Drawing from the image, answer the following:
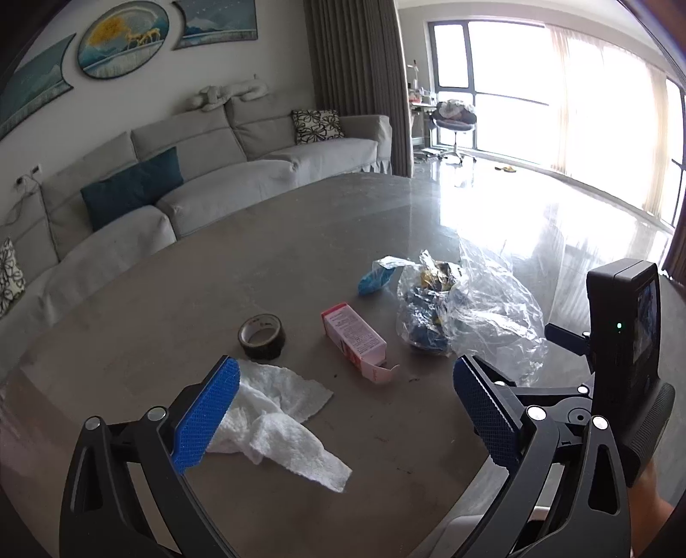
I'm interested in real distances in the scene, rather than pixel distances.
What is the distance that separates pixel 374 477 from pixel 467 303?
161 mm

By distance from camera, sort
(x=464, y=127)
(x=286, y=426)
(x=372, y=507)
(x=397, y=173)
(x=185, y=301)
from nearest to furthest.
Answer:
(x=372, y=507) → (x=286, y=426) → (x=185, y=301) → (x=397, y=173) → (x=464, y=127)

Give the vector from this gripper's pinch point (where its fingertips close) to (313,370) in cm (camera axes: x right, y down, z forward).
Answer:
(-2.8, 4.3, 10.5)

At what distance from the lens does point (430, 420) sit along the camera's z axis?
182mm

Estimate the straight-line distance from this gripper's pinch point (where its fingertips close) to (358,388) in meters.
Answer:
0.10

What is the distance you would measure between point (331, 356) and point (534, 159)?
4.01 metres

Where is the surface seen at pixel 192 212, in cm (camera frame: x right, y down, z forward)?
(-68.8, -33.7, 102.8)

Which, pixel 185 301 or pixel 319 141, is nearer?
pixel 185 301

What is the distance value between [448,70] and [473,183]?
7.598 feet

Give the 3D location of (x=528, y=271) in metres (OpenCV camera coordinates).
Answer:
(0.270, -0.023, 0.318)

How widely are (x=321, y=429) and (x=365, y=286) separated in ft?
0.55

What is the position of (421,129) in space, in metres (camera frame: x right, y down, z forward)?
(1.110, -2.240, 3.177)

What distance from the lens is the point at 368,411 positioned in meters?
0.20

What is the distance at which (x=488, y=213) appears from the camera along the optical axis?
48.1 cm

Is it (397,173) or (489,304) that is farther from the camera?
(397,173)

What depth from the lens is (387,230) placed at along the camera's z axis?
1.470 ft

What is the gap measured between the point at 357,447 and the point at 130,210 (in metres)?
1.59

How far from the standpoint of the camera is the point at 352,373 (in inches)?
9.02

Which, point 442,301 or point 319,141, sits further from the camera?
point 319,141

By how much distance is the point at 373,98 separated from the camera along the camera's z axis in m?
1.83

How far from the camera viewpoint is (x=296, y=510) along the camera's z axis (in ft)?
0.44

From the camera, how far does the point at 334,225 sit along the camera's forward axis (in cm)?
48.4

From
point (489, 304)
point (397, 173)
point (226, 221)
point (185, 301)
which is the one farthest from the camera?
point (397, 173)

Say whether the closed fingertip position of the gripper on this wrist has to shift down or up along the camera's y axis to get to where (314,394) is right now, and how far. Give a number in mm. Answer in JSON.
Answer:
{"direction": "down", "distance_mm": 57}

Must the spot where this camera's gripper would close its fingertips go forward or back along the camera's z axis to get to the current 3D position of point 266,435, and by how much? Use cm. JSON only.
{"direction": "forward", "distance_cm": 2.8}

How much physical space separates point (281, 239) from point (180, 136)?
1590mm

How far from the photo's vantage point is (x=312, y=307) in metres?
0.31
